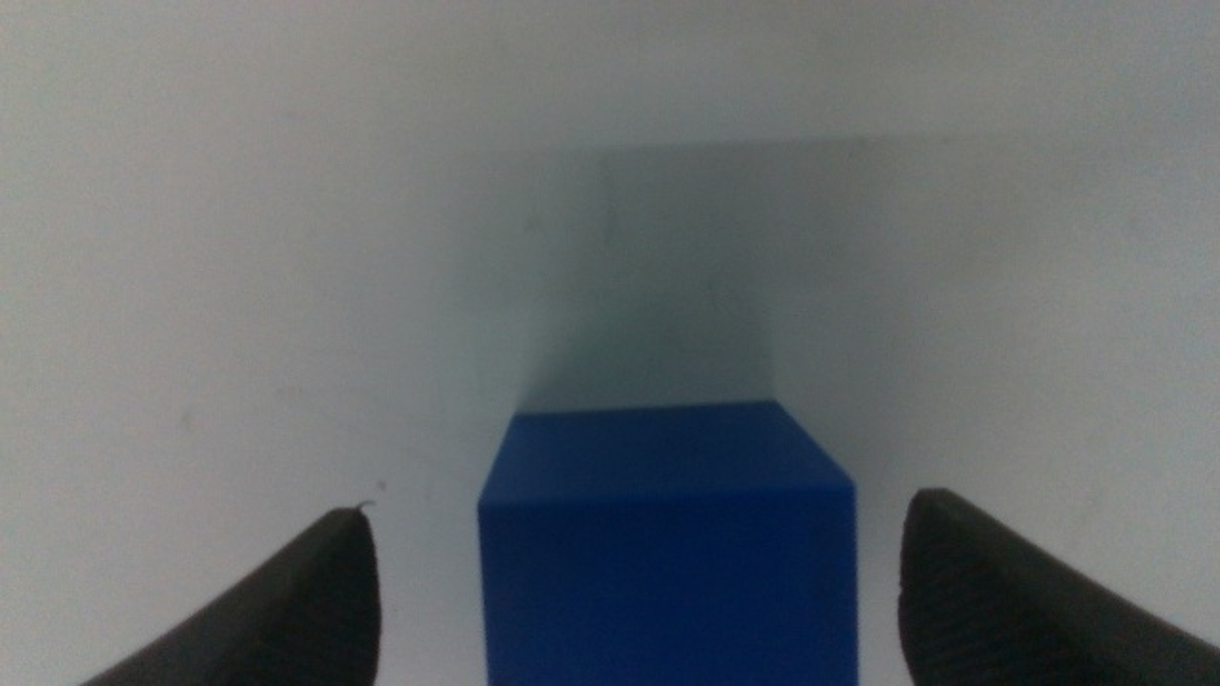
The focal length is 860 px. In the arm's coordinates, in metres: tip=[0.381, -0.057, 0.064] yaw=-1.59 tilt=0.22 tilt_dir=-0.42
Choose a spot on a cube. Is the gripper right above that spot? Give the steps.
Cube: pixel (666, 544)
Going straight down, the gripper lands at: (638, 568)
Offset right in the picture: about 0.003 m
Offset up in the picture: about 0.004 m
Picture right, in the arm's axes = (cos(yaw), sin(yaw)) = (cos(-1.59), sin(-1.59)) = (-0.019, -1.000)
Picture up, in the arm's axes = (-sin(yaw), cos(yaw)) = (1.000, -0.019)
Move = offset right * picture right + offset up * picture up = 0.003 * (-0.019, -1.000) + 0.004 * (1.000, -0.019) = (0.004, -0.003) m
Goal = tip + move = (0.381, -0.057) + (0.004, -0.003) = (0.385, -0.060) m
Distance to move = sqrt(0.004^2 + (-0.003)^2) = 0.005 m
Lined up (within 0.02 m)? 0.005 < 0.02, so yes
